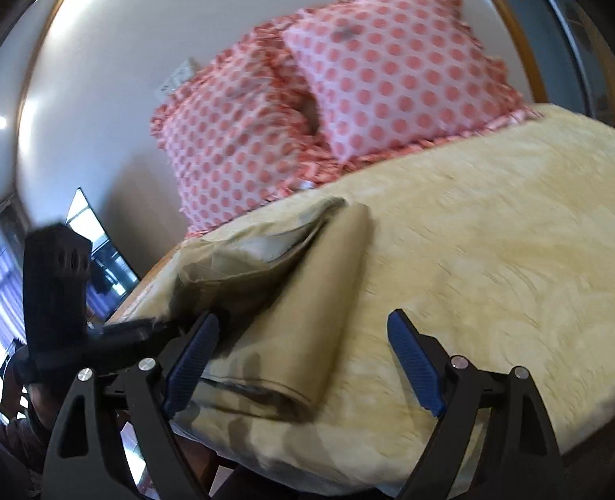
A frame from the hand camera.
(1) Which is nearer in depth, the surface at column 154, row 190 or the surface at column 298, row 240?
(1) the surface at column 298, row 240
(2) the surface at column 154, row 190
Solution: (1)
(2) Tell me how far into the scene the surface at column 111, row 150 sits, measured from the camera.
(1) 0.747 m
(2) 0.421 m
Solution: (1)
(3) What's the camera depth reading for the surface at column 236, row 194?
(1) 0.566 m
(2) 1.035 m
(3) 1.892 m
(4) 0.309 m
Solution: (1)
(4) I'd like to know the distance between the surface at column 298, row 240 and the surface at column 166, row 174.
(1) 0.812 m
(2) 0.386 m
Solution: (1)
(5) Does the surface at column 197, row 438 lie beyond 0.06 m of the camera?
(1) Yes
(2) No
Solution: (1)
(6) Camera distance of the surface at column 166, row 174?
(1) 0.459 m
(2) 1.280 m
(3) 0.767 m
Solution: (3)
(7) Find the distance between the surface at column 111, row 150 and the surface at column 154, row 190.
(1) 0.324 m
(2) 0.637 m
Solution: (1)
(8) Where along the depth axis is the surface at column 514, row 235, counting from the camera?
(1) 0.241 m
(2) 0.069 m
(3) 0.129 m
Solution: (3)
